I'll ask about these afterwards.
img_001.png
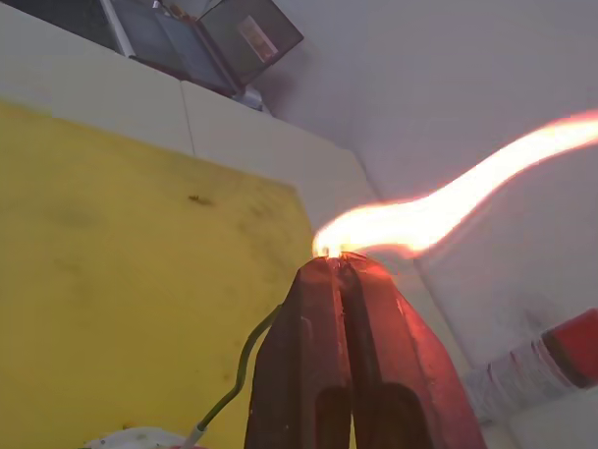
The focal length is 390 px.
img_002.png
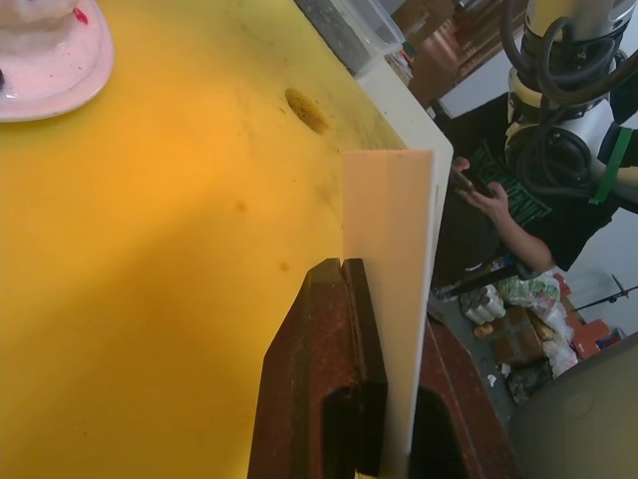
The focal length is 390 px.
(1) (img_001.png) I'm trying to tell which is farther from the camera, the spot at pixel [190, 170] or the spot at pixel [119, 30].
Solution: The spot at pixel [119, 30].
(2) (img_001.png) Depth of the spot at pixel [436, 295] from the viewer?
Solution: Approx. 681 mm.
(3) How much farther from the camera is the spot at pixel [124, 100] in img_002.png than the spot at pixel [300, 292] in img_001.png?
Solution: 95 mm.
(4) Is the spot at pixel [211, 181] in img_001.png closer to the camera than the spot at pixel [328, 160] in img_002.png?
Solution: No.
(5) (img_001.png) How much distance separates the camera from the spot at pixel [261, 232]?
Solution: Approx. 483 mm.
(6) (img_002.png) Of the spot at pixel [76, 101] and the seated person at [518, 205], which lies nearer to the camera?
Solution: The spot at pixel [76, 101].
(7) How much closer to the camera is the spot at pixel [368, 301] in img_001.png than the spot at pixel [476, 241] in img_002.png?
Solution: 894 mm.
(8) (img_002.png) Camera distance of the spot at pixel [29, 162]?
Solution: Approx. 129 mm.
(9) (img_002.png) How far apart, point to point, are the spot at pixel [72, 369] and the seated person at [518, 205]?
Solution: Approx. 1085 mm.
